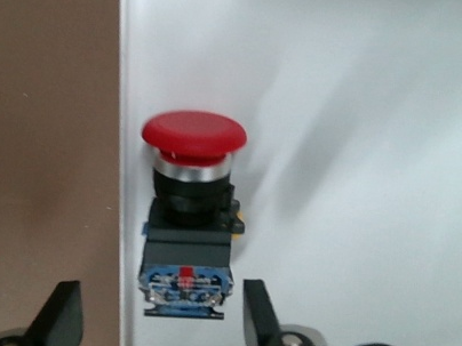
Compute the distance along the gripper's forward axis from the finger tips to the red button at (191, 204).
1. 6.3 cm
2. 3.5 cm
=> 1. 6.3 cm
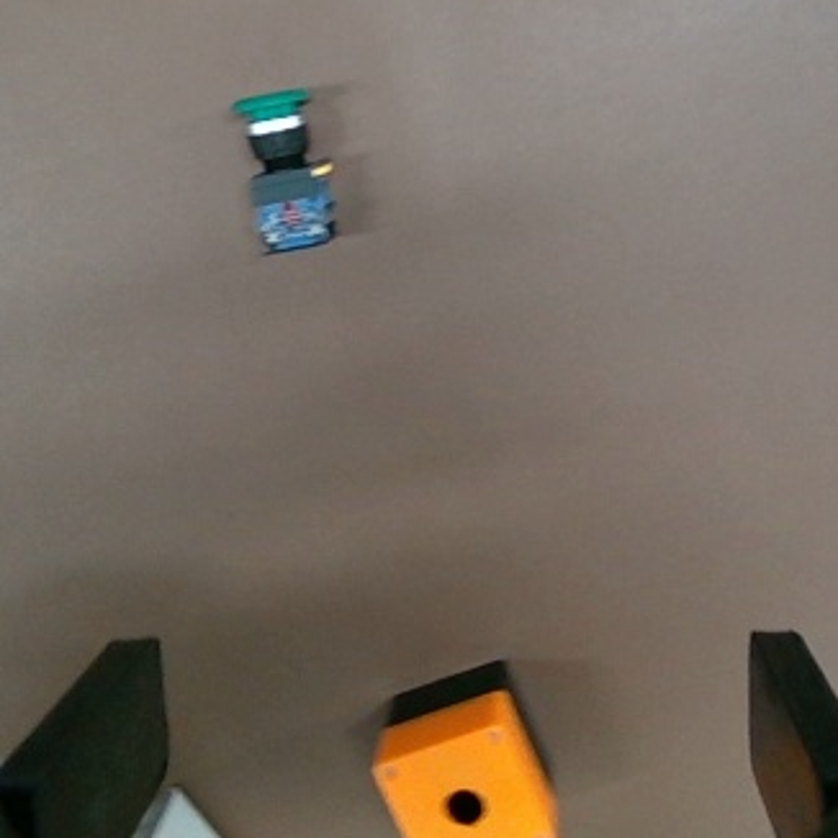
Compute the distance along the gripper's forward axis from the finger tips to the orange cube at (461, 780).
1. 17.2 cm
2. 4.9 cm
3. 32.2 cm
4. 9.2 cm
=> 3. 32.2 cm
